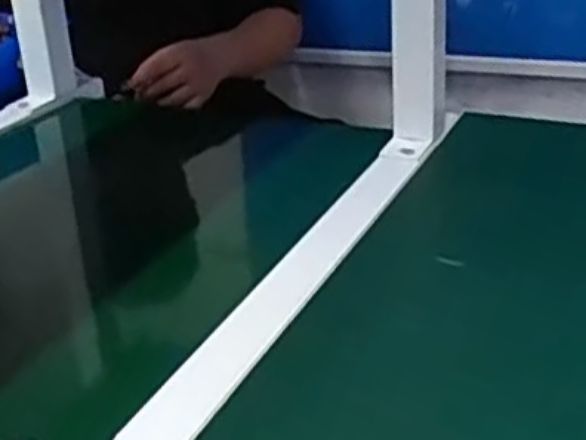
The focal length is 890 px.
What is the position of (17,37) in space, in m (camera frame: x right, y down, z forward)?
(-0.305, -0.202, 0.987)

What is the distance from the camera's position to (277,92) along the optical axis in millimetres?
1282

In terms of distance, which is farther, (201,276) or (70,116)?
(201,276)

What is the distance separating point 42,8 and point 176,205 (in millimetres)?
368

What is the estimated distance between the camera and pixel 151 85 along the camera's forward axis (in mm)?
1093

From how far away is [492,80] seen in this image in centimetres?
111.3

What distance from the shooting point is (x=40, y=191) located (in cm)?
102.9

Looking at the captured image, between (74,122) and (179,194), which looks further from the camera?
(179,194)

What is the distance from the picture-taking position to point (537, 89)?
3.648ft

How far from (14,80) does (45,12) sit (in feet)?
0.27

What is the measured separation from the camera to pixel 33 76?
3.177 ft

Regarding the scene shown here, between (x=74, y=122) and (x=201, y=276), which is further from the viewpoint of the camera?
(x=201, y=276)

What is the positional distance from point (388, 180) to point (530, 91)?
0.48m

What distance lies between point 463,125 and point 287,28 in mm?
437

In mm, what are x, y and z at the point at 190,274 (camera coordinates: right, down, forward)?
(-135, 71, 1192)

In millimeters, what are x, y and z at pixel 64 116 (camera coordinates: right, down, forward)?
(-241, -110, 945)

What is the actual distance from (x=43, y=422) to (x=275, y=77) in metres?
0.56

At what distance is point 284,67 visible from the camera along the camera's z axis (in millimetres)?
1260

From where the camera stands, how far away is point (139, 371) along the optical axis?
1079 mm

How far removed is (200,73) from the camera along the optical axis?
109.2cm

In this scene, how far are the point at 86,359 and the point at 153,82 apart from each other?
336mm
